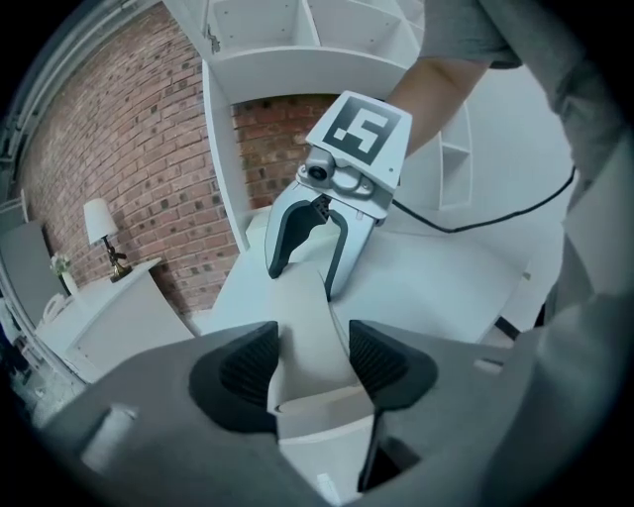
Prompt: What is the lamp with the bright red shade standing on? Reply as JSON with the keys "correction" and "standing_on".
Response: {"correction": "The lampshade is white, not bright red", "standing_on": "a white piece of furniture"}

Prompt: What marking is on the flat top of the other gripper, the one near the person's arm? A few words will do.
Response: A black-and-white square marker

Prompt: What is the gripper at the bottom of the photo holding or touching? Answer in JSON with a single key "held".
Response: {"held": "a smooth, long whitish object"}

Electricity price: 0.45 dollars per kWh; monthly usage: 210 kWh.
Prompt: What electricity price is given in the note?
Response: The electricity price given is 0.45 dollars per kWh.

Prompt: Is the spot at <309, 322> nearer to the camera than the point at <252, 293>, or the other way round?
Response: The spot at <309, 322>, by the look of it.

